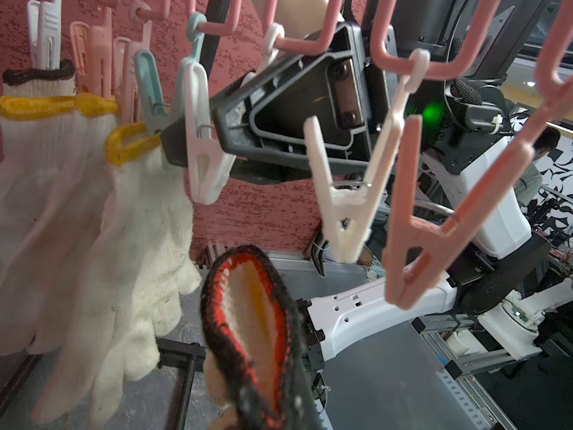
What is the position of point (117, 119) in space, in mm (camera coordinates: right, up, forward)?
(-102, 54, 168)

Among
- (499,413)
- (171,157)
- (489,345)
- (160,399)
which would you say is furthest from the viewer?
(489,345)

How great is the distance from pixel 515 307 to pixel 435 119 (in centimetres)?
92.4

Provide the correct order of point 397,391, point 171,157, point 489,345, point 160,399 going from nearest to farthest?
1. point 171,157
2. point 160,399
3. point 397,391
4. point 489,345

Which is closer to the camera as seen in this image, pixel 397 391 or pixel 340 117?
pixel 340 117

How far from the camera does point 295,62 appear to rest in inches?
4.67

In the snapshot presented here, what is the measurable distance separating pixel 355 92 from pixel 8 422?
1.462 ft

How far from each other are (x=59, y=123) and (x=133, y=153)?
5.4cm

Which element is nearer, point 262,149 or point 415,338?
point 262,149

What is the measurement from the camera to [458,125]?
21.9cm

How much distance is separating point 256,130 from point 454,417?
2.318ft

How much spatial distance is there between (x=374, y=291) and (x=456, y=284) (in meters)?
0.104

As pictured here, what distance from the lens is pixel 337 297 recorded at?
1.329 ft

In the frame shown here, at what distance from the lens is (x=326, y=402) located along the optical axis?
481 millimetres

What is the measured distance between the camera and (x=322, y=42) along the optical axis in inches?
4.63

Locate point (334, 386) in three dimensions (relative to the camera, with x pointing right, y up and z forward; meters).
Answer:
(0.083, -0.278, 0.514)

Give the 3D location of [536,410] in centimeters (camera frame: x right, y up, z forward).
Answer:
(59.9, -43.8, 72.1)

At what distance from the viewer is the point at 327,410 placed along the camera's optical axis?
0.471 metres

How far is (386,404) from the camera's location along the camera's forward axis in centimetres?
53.3

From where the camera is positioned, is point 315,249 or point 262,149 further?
point 315,249

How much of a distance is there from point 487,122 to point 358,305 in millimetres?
251

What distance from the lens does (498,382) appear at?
73.6 centimetres

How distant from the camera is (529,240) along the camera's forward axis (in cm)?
36.8
